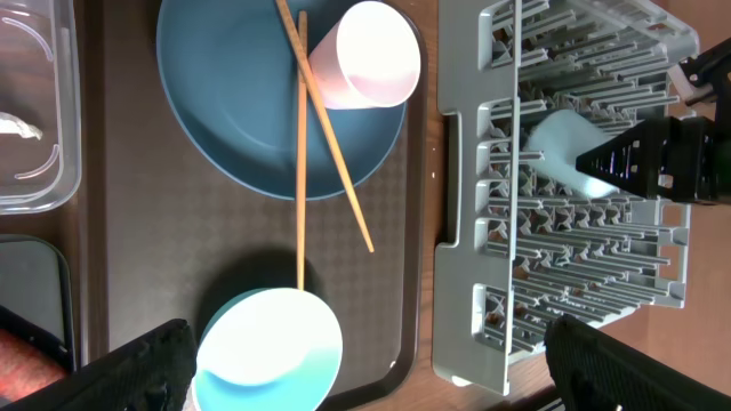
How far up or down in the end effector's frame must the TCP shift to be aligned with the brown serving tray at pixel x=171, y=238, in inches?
The gripper's vertical error to the brown serving tray at pixel x=171, y=238, expressed in its own frame, is 3.0 inches down.
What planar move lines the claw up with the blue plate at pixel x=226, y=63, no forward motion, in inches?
It needs 4.5 inches left and 1.8 inches up.
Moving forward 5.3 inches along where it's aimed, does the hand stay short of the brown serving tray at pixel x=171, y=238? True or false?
true
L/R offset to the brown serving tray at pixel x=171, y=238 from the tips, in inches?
That's 6.0 inches left.
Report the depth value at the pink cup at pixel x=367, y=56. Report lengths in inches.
The camera is 11.4 inches from the pink cup at pixel x=367, y=56.
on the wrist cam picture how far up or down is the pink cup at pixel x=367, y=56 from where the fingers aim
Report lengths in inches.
Shift 2.0 inches up to line up.
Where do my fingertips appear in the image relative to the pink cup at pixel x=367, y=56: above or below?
The fingertips appear below the pink cup at pixel x=367, y=56 in the image.
